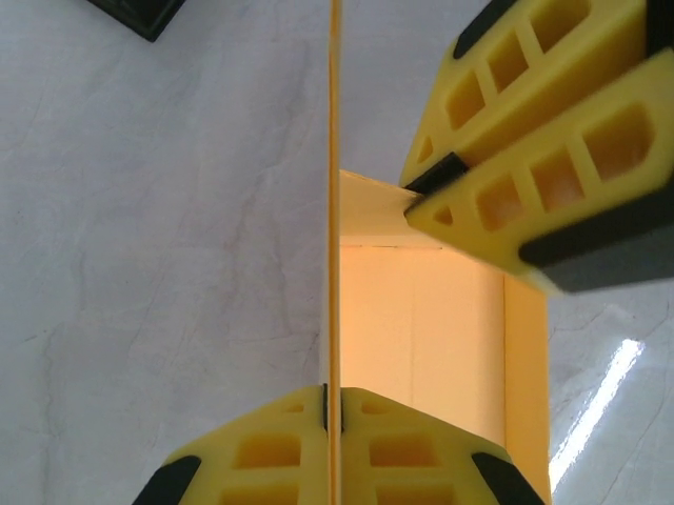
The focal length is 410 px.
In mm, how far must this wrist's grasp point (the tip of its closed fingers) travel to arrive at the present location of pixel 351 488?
36

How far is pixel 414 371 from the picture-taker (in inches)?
9.13

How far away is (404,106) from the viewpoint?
0.273m

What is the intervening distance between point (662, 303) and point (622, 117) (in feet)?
0.756

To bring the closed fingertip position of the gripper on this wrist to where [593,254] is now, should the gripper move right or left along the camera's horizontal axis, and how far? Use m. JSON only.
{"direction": "right", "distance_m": 0.043}

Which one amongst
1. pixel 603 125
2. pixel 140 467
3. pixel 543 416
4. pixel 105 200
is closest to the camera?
pixel 603 125

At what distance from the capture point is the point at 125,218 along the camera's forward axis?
288 mm

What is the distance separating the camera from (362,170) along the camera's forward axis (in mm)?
270

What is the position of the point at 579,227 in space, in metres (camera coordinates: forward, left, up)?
(0.070, -0.042, 0.004)

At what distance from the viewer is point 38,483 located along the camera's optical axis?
27.2 centimetres

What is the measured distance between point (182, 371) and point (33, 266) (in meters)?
0.136

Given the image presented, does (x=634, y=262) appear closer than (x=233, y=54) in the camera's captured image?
Yes

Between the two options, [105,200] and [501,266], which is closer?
[501,266]

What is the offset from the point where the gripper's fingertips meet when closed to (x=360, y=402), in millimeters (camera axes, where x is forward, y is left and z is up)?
(-12, -5, 6)

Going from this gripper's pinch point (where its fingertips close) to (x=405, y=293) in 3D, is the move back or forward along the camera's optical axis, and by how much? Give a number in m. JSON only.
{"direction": "forward", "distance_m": 0.143}

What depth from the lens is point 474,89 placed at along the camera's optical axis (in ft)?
0.309

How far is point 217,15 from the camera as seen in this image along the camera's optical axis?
298 mm

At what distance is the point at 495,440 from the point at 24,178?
0.363m

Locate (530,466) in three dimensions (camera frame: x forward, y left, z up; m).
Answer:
(0.211, -0.103, -0.110)

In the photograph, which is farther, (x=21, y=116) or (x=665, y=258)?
(x=21, y=116)

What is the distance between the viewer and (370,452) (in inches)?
2.65

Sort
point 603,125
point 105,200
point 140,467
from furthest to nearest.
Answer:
point 105,200 → point 140,467 → point 603,125

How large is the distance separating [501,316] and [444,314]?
3.4cm

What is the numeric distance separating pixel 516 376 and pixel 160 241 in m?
0.238

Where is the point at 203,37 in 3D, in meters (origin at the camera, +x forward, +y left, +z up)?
(0.298, 0.092, 0.157)

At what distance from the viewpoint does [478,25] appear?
9.1 cm

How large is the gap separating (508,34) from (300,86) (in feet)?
0.721
